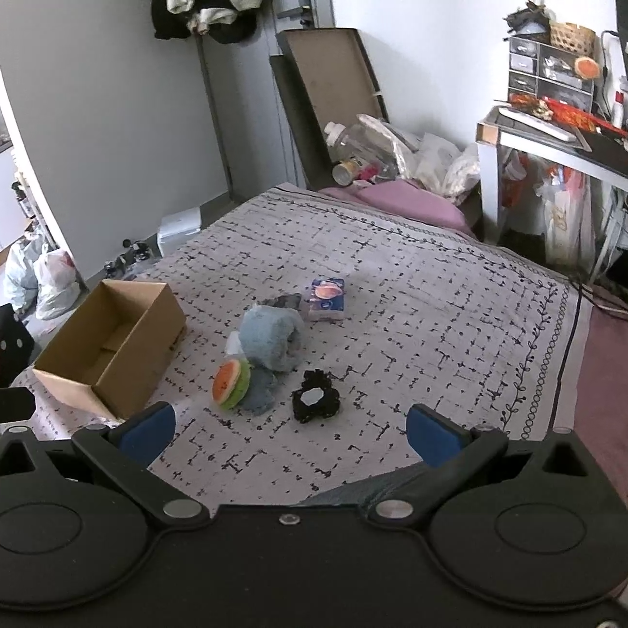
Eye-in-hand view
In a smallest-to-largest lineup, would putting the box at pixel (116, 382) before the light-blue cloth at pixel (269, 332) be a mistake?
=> yes
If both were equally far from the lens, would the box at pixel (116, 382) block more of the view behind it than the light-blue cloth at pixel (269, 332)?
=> yes
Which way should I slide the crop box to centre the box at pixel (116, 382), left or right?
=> left
